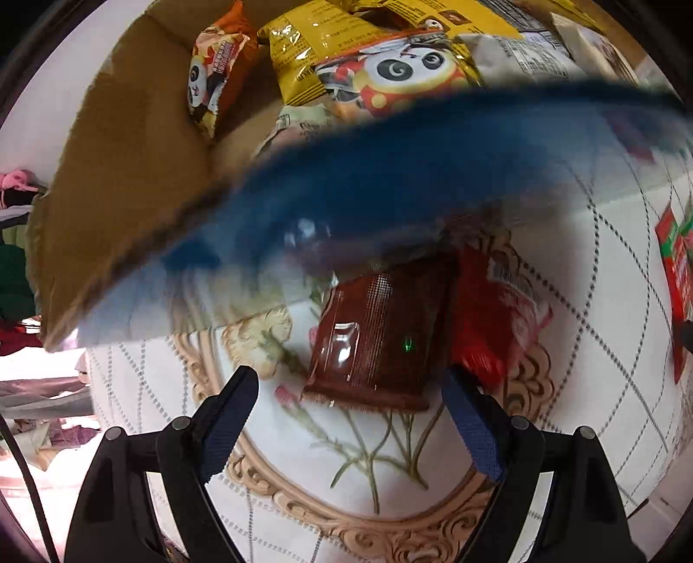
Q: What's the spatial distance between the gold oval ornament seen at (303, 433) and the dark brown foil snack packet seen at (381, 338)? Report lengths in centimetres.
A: ~6.5 centimetres
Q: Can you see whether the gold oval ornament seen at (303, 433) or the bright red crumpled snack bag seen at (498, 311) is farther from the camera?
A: the gold oval ornament
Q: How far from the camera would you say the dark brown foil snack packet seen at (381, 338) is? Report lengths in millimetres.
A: ~106 millimetres
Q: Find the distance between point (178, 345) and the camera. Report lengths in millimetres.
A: ~140 millimetres
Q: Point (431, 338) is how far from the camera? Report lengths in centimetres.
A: ~10.5 centimetres
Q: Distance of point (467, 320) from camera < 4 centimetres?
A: no
